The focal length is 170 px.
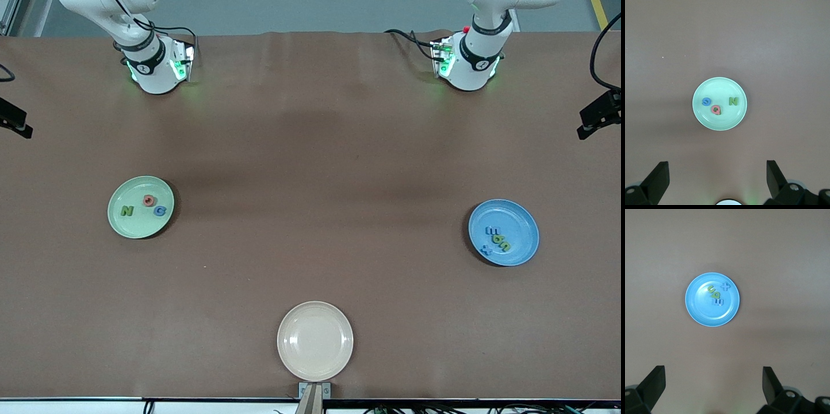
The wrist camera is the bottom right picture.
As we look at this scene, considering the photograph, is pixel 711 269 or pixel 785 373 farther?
pixel 785 373

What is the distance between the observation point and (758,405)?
0.69 m

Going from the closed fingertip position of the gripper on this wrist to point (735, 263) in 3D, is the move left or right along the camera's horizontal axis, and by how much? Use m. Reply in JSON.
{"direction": "right", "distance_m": 0.043}

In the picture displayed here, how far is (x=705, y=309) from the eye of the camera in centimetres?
63.2

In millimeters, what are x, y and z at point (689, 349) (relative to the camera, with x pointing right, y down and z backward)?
(-153, 154, -662)

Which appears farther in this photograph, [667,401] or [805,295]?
[667,401]

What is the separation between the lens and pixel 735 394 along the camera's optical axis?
68.8 centimetres

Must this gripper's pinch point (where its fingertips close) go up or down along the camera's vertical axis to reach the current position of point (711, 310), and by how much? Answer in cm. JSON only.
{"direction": "up", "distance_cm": 6.7}

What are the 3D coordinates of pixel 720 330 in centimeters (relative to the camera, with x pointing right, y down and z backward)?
(-2.8, 7.5, -65.0)

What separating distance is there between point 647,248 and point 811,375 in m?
0.82

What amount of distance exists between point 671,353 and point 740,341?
281 millimetres

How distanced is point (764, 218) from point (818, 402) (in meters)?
0.64

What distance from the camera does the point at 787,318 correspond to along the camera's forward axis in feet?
2.11

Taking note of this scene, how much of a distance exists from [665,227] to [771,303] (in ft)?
1.58

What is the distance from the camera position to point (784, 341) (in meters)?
0.66

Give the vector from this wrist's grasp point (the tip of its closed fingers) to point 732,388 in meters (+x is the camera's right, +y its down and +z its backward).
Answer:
(0.034, 0.257, -0.521)

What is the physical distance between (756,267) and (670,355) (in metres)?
0.48

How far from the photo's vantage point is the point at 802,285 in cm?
62.6

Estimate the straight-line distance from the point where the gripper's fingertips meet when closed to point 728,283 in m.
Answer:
0.48

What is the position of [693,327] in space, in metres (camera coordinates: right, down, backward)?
(-0.136, 0.061, -0.649)

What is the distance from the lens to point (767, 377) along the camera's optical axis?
13.3 cm

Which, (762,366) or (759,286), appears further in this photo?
(762,366)

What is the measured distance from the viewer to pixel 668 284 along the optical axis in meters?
0.63

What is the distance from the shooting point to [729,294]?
624mm

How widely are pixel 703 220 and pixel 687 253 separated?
0.423ft
